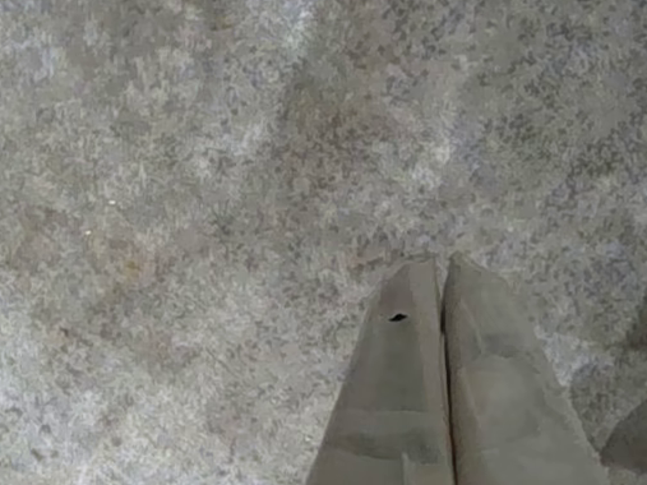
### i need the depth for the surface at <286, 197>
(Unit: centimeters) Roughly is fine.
About 44 cm.

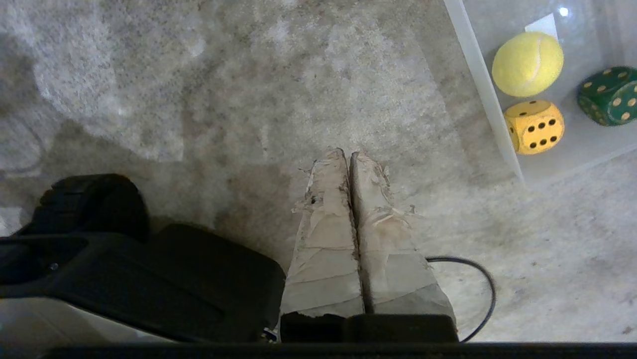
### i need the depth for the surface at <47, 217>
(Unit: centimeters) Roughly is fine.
About 38 cm.

